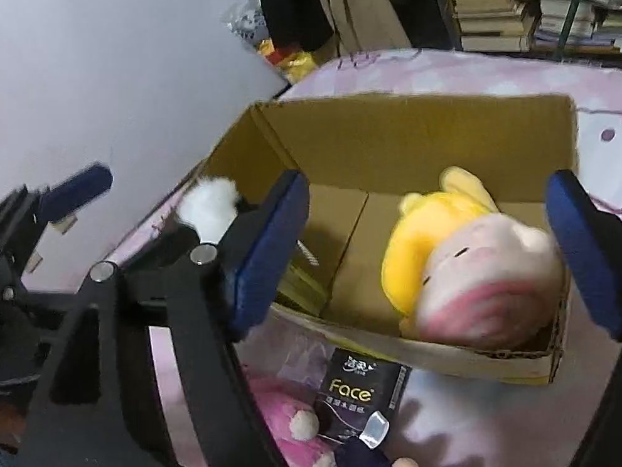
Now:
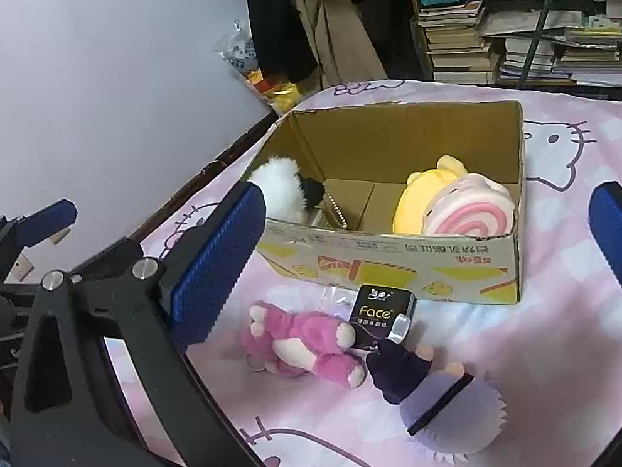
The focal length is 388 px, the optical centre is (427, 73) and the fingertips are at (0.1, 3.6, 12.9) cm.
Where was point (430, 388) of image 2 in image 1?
out of view
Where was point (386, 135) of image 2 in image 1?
[380, 133]
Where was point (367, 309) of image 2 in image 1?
[340, 384]
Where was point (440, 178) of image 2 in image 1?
[449, 207]
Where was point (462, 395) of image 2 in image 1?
out of view
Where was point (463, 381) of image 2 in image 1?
out of view
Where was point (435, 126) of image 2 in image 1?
[445, 125]
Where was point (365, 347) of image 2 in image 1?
[334, 435]
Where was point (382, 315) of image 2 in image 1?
[359, 396]
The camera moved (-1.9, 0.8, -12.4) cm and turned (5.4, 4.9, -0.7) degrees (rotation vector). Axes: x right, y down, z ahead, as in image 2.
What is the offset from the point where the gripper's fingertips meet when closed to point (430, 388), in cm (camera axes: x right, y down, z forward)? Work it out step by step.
Same point in image 1: out of view, so can't triangulate
Depth ≈ 19.1 cm
Right of the camera ≈ 0.2 cm
Down from the camera ≈ 20.5 cm
From the fingertips = (right, down, depth) − fingertips = (0.2, 20.5, 19.1) − (0.1, 3.6, 12.9) = (0.1, 16.9, 6.2) cm
Would the fingertips close on that exact spot? no
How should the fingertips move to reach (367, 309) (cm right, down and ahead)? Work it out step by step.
Same point in image 1: (340, 384)
Lens distortion: too large to triangulate
Depth ≈ 27.2 cm
Right of the camera ≈ -4.9 cm
Down from the camera ≈ 19.3 cm
From the fingertips = (right, down, depth) − fingertips = (-4.9, 19.3, 27.2) − (0.1, 3.6, 12.9) = (-5.0, 15.7, 14.3) cm
Would the fingertips close on that exact spot? no
